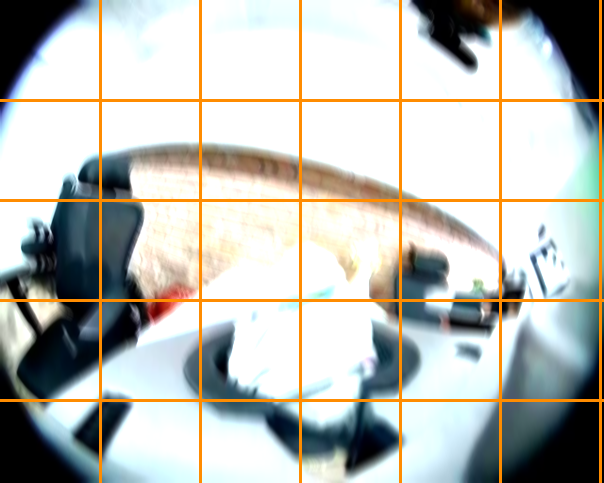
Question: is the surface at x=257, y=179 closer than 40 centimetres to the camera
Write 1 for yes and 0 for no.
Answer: 0

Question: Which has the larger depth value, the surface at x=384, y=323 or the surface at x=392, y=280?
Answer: The surface at x=392, y=280 sits farther back.

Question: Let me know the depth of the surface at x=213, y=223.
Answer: That's 74.3 centimetres.

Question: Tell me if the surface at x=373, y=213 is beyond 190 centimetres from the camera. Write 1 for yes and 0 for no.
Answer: 0

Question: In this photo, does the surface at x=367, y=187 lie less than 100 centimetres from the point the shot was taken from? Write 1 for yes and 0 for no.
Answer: 1

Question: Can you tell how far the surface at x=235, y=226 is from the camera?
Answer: Its depth is about 75.1 centimetres.

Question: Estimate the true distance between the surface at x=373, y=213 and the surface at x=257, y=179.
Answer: About 70.4 centimetres, straight-line.

